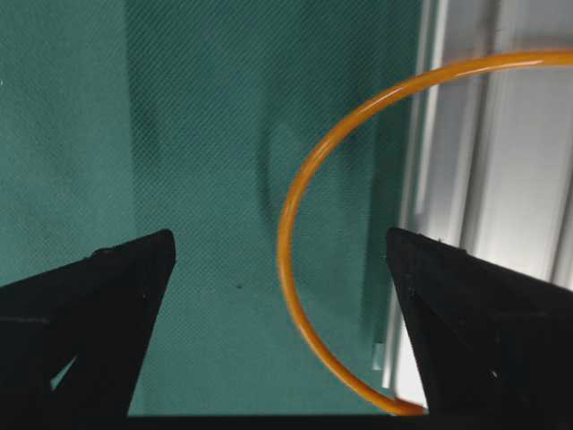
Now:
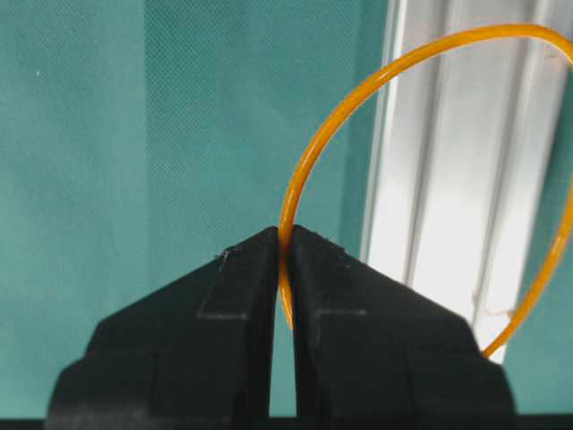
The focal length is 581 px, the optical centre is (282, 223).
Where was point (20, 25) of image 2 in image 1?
out of view
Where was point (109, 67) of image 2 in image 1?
[86, 75]
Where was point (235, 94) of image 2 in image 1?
[237, 108]
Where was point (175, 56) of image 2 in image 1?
[165, 63]
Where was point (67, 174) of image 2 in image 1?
[41, 199]
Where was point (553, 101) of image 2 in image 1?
out of view
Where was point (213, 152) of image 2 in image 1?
[211, 176]
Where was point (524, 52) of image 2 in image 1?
out of view
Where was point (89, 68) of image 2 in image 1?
[63, 76]
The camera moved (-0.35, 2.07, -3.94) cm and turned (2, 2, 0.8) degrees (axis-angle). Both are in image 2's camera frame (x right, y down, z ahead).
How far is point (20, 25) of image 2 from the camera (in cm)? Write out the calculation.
In image 1: out of view, so can't triangulate
Depth ~ 22.4 cm
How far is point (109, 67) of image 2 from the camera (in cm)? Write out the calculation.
In image 1: (86, 75)
Lens distortion: small
Corrected for the turn = (86, 75) rotated by (-2, -2, -0.8) degrees = (63, 98)
Parallax in x = 63 - 109 = -46 px
Pixels from centre = 63 - 282 = -219 px
Depth = (focal length * move right - pixels from centre * move ahead) / parallax = (581 * (-0.35) - (-219) * (-3.94)) / (-46) = (-203.35 - 862.86) / (-46) = -1066.21 / (-46) = 23.2 cm
